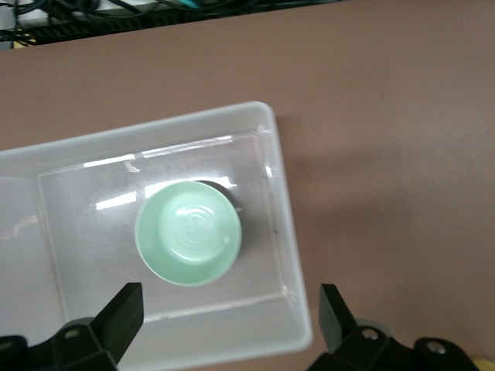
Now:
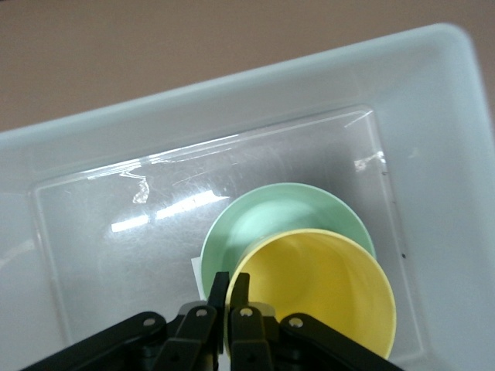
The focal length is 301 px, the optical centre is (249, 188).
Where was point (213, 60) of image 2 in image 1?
[157, 96]
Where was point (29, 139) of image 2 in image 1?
[36, 150]
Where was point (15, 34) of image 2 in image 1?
[26, 72]
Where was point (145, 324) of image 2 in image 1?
on the gripper
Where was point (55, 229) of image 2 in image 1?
[50, 202]
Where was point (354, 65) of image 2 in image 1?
[218, 117]
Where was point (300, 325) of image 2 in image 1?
on the gripper
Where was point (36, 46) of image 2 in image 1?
[40, 81]
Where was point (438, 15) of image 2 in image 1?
[306, 74]
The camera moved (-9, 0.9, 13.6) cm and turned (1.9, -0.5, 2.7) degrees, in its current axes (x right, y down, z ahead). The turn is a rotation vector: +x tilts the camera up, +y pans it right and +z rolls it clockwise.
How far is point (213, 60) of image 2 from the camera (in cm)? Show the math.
Same point in image 1: (157, 96)
Lens distortion: small
Corrected for the turn = (157, 96) rotated by (-1.9, 0.5, -2.7) degrees = (157, 111)
Parallax in x = 157 - 213 = -56 px
Pixels from centre = 157 - 249 = -92 px
Depth = (focal length × move right - pixels from centre × move ahead) / parallax = (301 × (-9) - (-92) × 13.6) / (-56) = (-2709 - (-1251.2)) / (-56) = -1457.8 / (-56) = 26.0 cm
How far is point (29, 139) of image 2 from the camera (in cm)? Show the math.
Same point in image 1: (36, 150)
Lens distortion: small
Corrected for the turn = (36, 150) rotated by (-1.9, 0.5, -2.7) degrees = (39, 170)
Parallax in y = 170 - 139 = 31 px
Pixels from centre = 170 - 188 = -18 px
Depth = (focal length × move down - pixels from centre × move ahead) / parallax = (301 × 0.9 - (-18) × 13.6) / 31 = (270.9 - (-244.8)) / 31 = 515.7 / 31 = 16.6 cm
